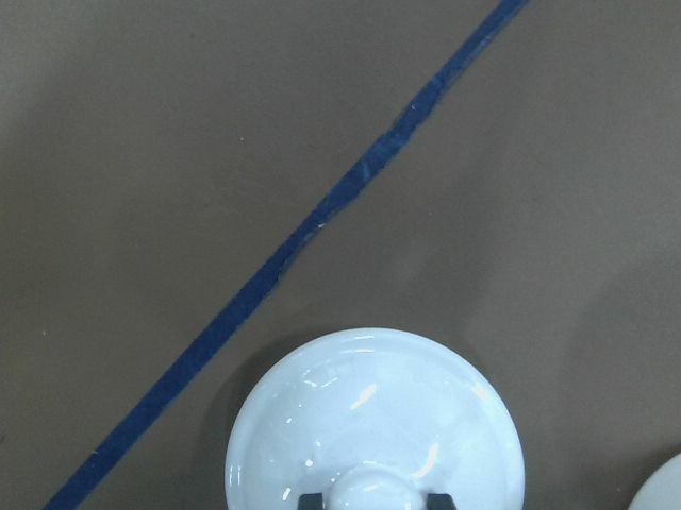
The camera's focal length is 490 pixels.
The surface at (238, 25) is 0.000 metres above the work surface.
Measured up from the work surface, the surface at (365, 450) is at 0.018 metres.
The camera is 0.189 metres above the work surface.
